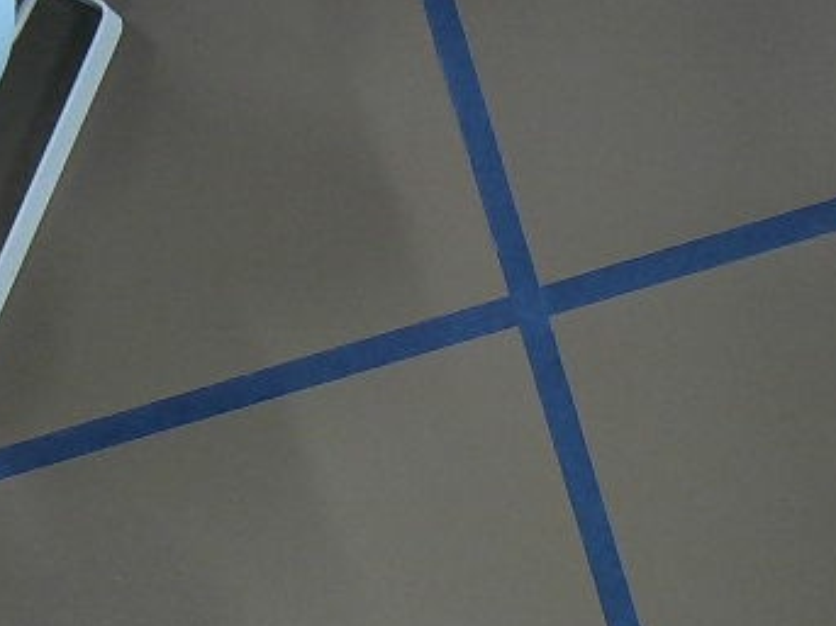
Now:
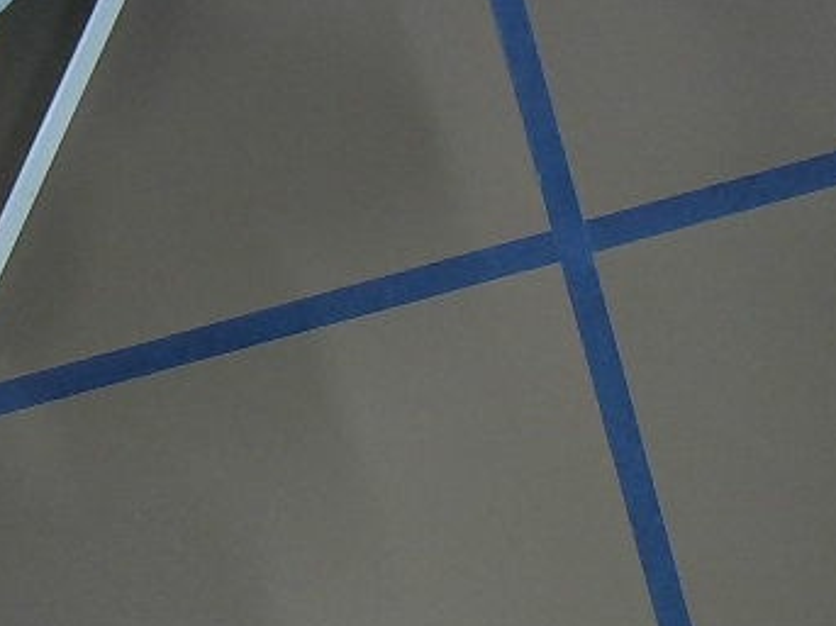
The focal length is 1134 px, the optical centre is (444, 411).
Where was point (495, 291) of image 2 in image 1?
[457, 355]
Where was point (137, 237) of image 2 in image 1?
[114, 311]
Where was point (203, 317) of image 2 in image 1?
[178, 386]
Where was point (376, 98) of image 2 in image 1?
[339, 174]
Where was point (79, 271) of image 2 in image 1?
[59, 345]
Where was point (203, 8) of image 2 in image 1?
[172, 92]
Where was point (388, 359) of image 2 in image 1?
[356, 422]
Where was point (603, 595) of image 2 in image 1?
out of view
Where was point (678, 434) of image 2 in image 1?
[637, 489]
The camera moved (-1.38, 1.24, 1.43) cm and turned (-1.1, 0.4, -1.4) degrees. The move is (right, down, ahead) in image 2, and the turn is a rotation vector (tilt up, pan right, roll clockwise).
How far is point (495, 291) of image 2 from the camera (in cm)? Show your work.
Same point in image 1: (457, 355)
Lens distortion: small
Corrected for the turn = (457, 355) rotated by (1.1, -0.4, 1.4) degrees = (451, 333)
Shift in x = 451 - 495 = -44 px
Pixels from centre = 451 - 444 = 7 px
Depth = (focal length * move right - pixels from centre * move ahead) / shift = (1134 * (-1.38) - 7 * 1.43) / (-44) = (-1564.92 - 10.01) / (-44) = -1574.93 / (-44) = 35.8 cm
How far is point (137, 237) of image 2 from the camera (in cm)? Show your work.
Same point in image 1: (114, 311)
Lens distortion: small
Corrected for the turn = (114, 311) rotated by (1.1, -0.4, 1.4) degrees = (108, 281)
Shift in y = 281 - 237 = 44 px
Pixels from centre = 281 - 411 = -130 px
Depth = (focal length * move down - pixels from centre * move ahead) / shift = (1134 * 1.24 - (-130) * 1.43) / 44 = (1406.16 - (-185.9)) / 44 = 1592.06 / 44 = 36.2 cm
